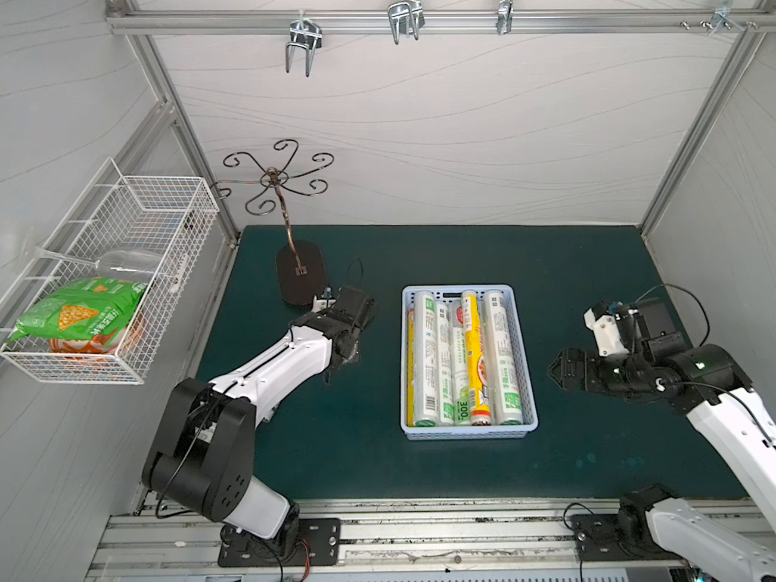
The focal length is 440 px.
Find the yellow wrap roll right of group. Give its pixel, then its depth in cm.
(410, 312), 101.9 cm
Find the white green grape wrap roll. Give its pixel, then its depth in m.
(446, 314), 1.008 m
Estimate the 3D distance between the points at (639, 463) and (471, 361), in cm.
37.2
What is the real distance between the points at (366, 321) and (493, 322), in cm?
31.3
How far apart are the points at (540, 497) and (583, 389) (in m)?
0.277
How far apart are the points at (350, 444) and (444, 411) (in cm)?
20.0
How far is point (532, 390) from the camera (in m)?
0.845
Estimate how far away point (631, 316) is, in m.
0.587
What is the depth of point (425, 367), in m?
0.873
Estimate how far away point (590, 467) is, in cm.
83.6
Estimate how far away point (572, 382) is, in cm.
68.0
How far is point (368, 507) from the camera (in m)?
0.810
